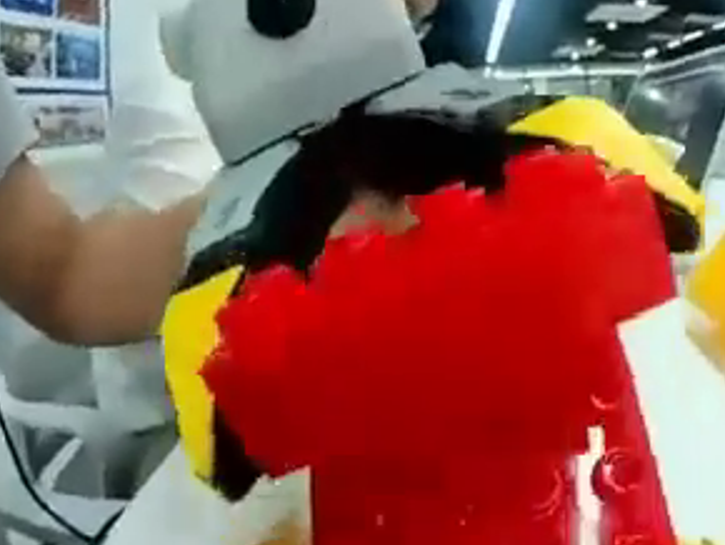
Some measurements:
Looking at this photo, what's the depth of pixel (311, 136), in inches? 6.8
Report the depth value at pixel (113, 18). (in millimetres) 1839
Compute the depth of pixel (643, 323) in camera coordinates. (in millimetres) 362
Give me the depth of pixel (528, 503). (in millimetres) 73
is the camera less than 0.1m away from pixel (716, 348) nope
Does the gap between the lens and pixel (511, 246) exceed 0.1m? nope
